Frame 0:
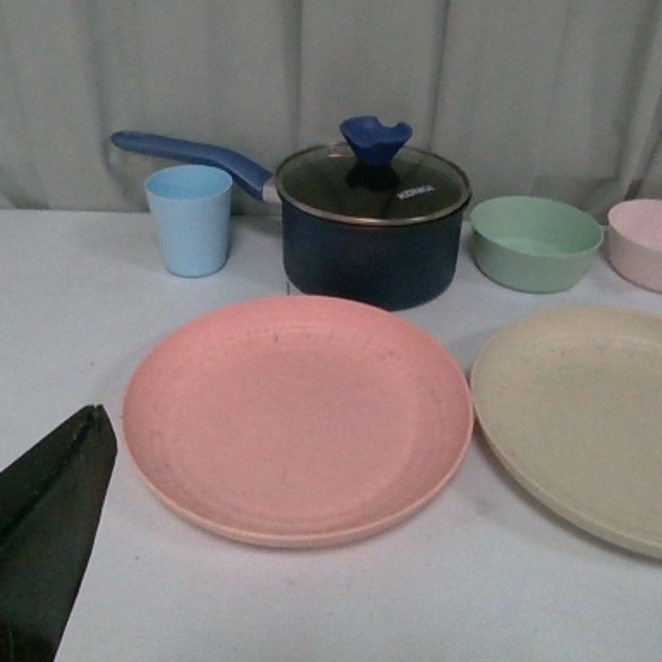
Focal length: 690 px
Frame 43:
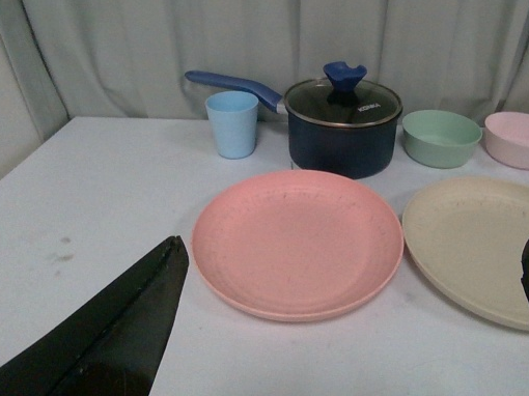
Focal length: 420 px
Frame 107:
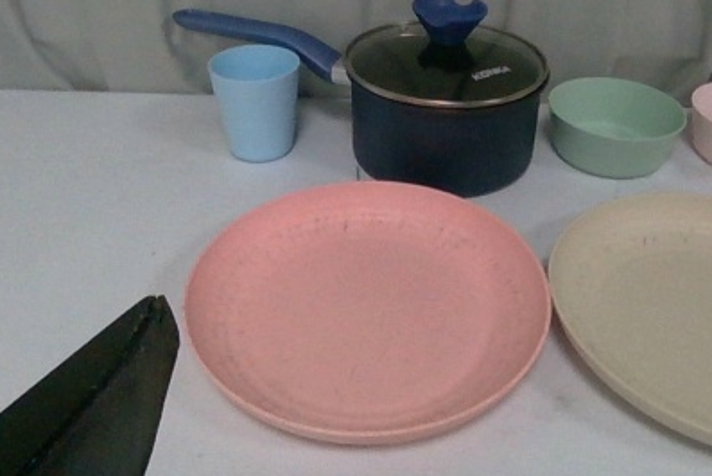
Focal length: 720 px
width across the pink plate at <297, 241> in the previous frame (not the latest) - 8.6 inches.
